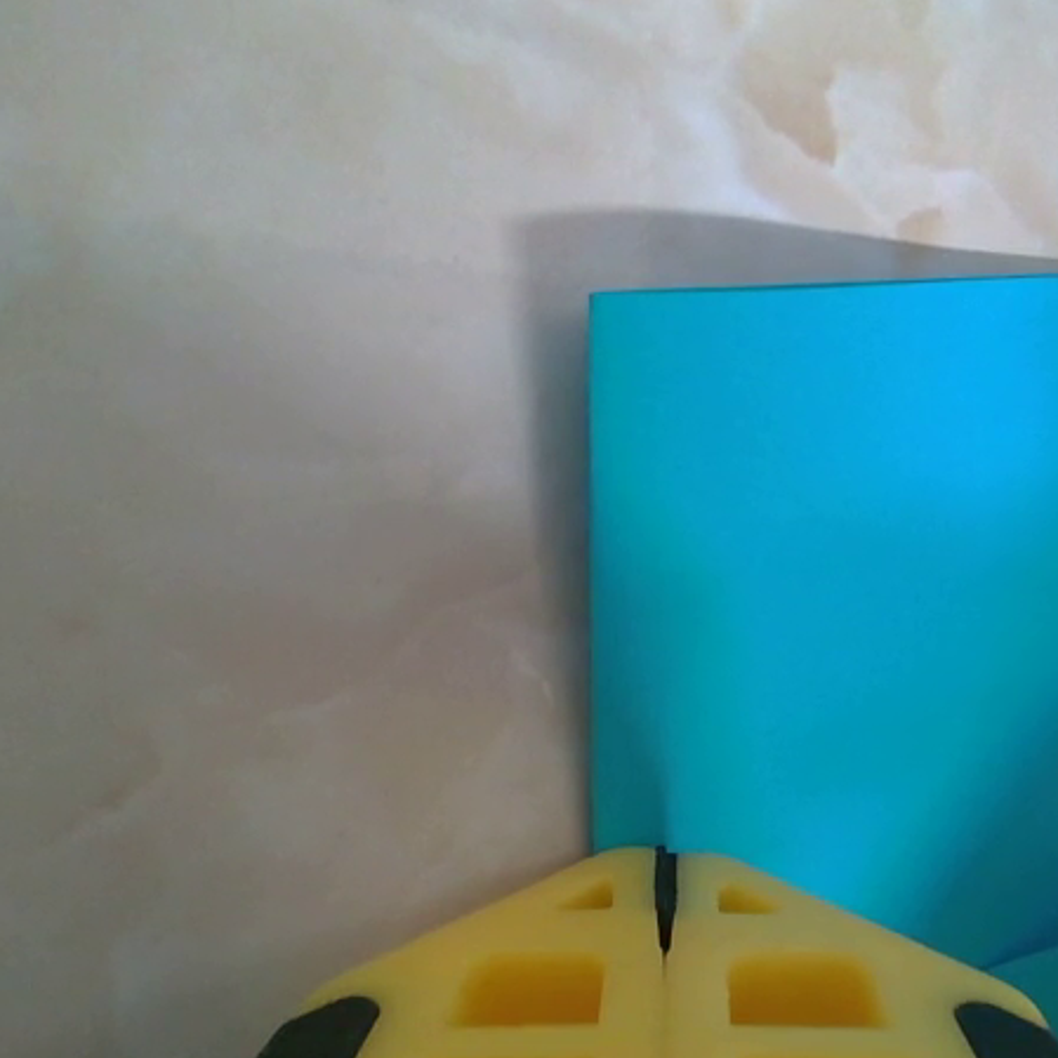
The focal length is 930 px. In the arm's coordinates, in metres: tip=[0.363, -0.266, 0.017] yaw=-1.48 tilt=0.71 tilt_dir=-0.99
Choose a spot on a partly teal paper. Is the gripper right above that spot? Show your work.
Partly teal paper: pixel (865, 491)
Going straight down, the gripper lands at: (650, 891)
Error right in the picture ≈ 0.027 m
Error up in the picture ≈ 0.041 m
Picture right, in the arm's axes = (cos(yaw), sin(yaw)) = (cos(-1.48), sin(-1.48)) = (0.091, -0.996)
Picture up, in the arm's axes = (-sin(yaw), cos(yaw)) = (0.996, 0.091)
Move = error right × picture right + error up × picture up = 0.027 × (0.091, -0.996) + 0.041 × (0.996, 0.091) = (0.043, -0.023) m
Target = tip + move = (0.363, -0.266) + (0.043, -0.023) = (0.406, -0.289) m
Length of the move = √(0.043² + (-0.023)²) = 0.049 m
Lined up (within 0.02 m)? 0.049 ≥ 0.02, so no
